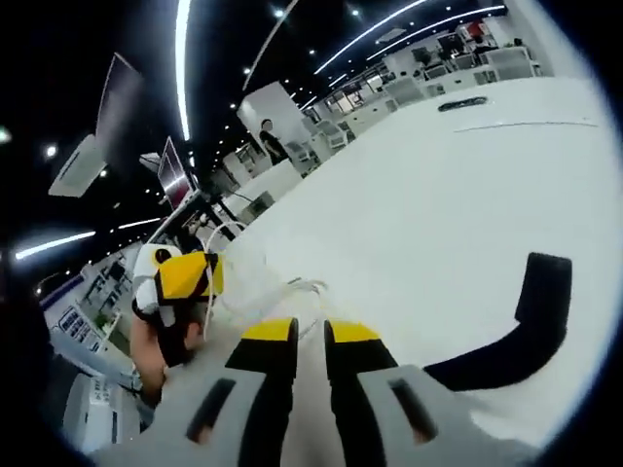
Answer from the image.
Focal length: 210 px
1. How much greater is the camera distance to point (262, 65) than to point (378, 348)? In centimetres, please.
by 305.5 cm
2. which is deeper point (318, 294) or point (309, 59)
Point (309, 59) is more distant.
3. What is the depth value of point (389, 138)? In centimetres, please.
Approximately 43.3 cm.
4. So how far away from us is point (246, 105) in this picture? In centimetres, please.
389.5 cm or so.
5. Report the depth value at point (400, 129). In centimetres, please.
44.8 cm, roughly.
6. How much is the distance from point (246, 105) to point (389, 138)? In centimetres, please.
Just about 465.7 cm.
